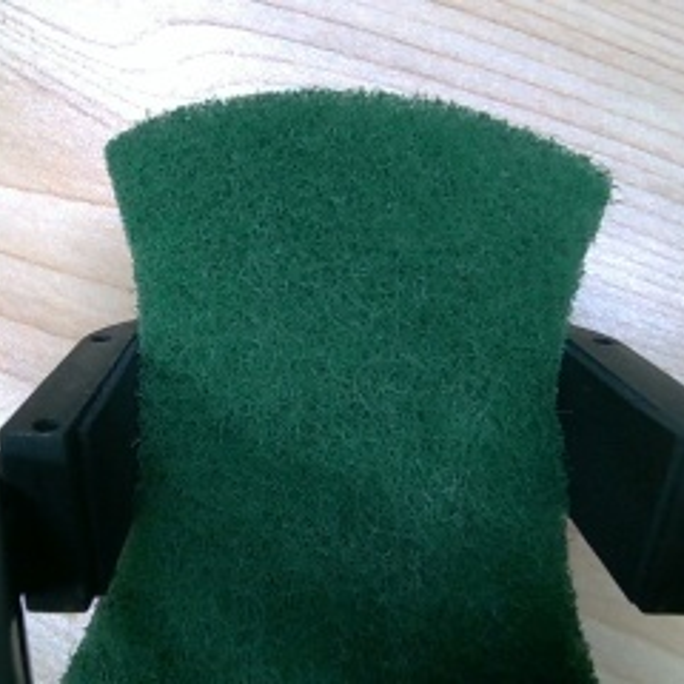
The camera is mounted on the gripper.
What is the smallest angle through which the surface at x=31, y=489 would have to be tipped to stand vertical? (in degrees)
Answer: 69 degrees
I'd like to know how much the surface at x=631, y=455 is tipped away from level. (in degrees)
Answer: 79 degrees
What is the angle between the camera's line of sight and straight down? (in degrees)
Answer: 6 degrees
